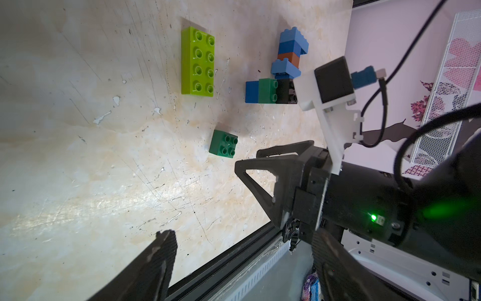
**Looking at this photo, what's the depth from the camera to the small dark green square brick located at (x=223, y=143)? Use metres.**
That's 0.23 m.

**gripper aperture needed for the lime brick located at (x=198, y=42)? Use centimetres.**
Looks like 3 cm.

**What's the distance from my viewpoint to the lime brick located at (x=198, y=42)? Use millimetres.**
It's about 177 mm away.

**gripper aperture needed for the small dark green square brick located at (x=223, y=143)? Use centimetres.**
Somewhere near 4 cm.

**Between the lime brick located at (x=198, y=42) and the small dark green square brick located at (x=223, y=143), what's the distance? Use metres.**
Best guess: 0.11 m.

